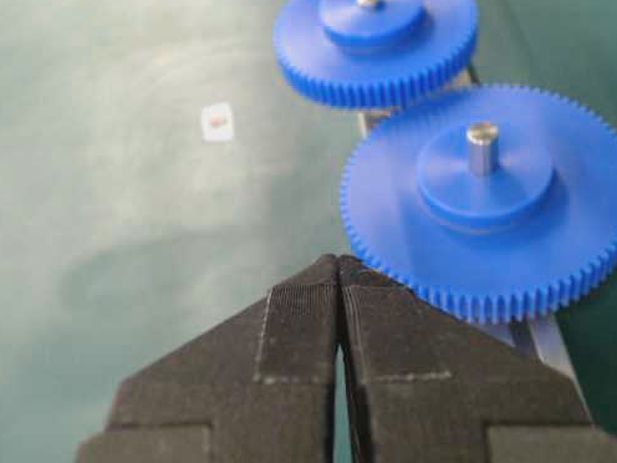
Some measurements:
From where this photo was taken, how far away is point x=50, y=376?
37 cm

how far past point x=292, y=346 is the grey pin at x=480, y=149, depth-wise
21 cm

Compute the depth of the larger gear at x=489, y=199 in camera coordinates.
31 cm

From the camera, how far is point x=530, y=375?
9 cm

